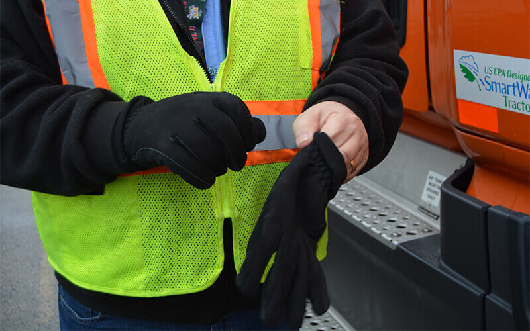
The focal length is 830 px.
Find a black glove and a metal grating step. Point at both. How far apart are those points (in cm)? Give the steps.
Black glove: at (190, 136), depth ≈ 97.5 cm
Metal grating step: at (379, 216), depth ≈ 194.6 cm
Difference across the image ≈ 38.6 cm
Depth difference = 194.6 - 97.5 = 97.1 cm
Distance = sqrt(difference across the image^2 + depth difference^2) = sqrt(38.6^2 + 97.1^2) = 104.5 cm
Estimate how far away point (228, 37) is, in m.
1.131
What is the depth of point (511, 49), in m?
1.326
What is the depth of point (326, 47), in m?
1.197
